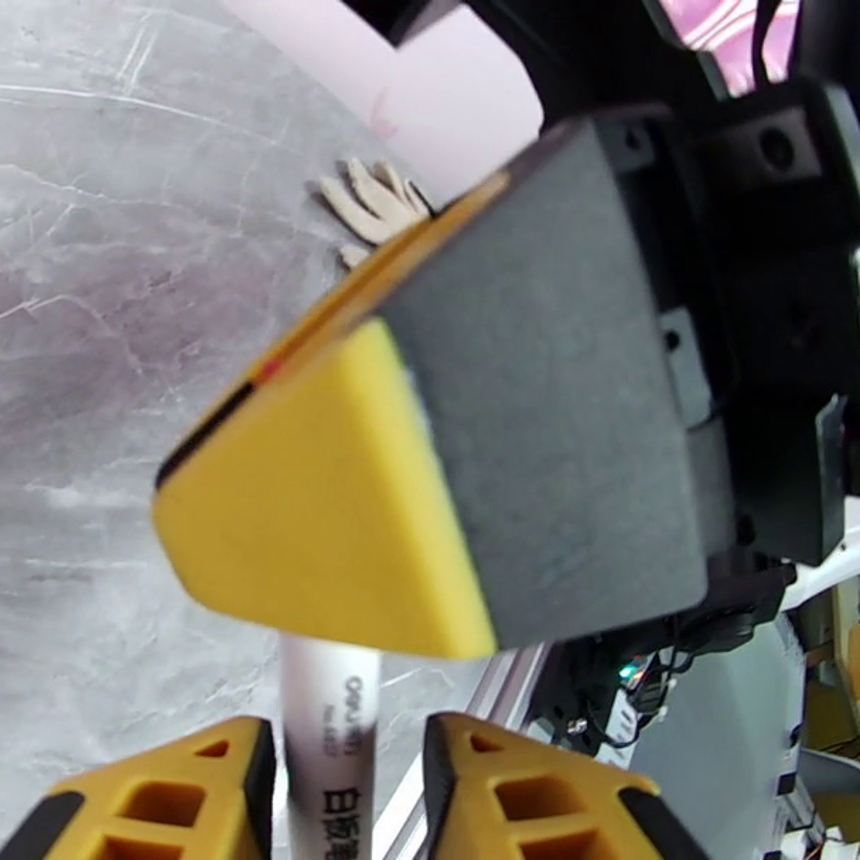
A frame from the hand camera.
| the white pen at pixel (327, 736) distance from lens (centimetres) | 7.8 |
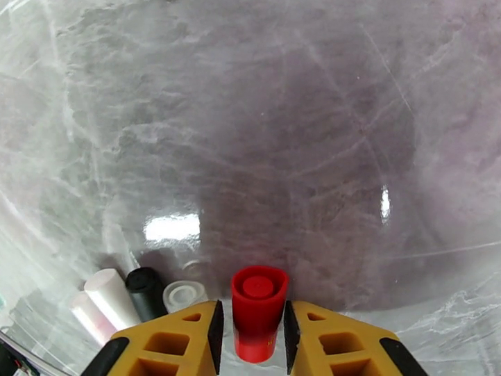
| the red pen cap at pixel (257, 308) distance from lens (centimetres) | 7.8 |
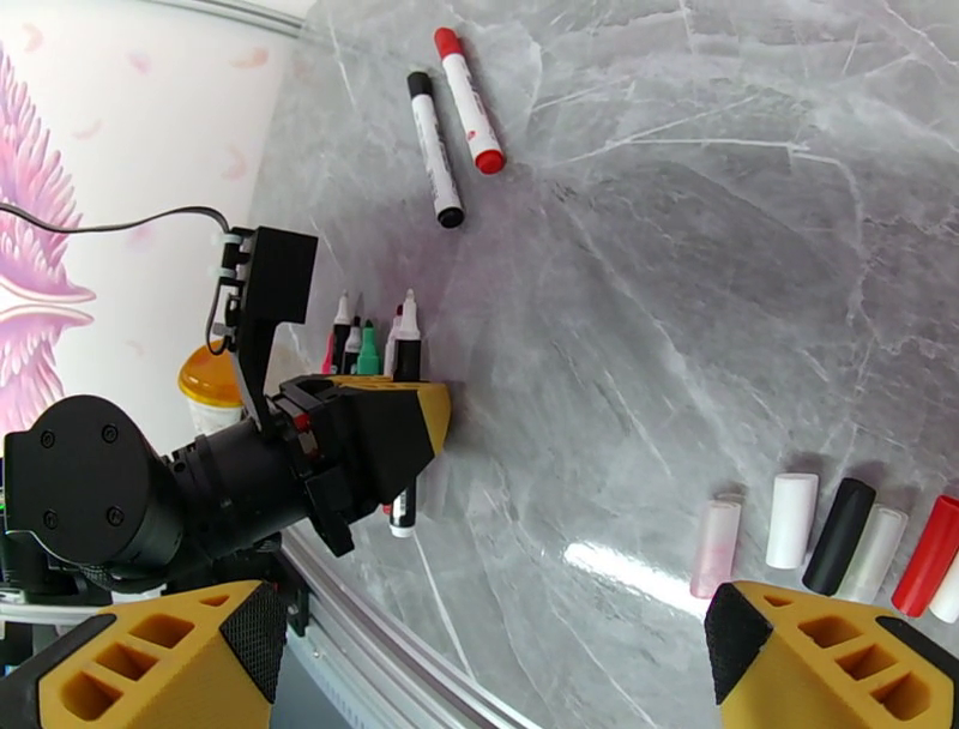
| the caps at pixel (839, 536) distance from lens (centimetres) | 12.5 |
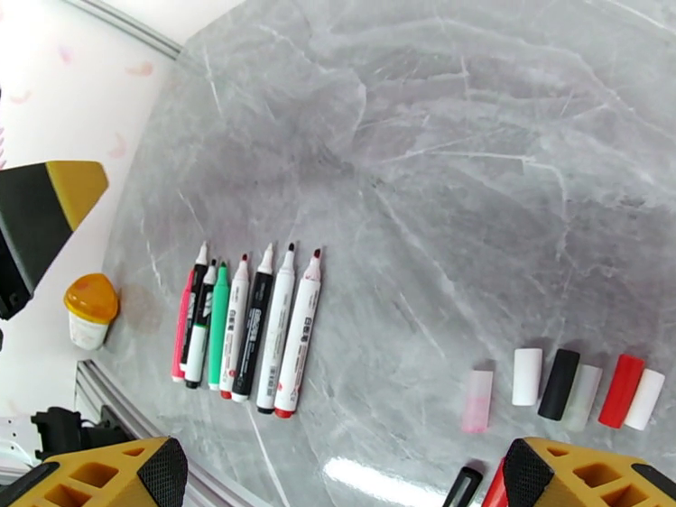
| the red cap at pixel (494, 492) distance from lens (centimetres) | 17.4 |
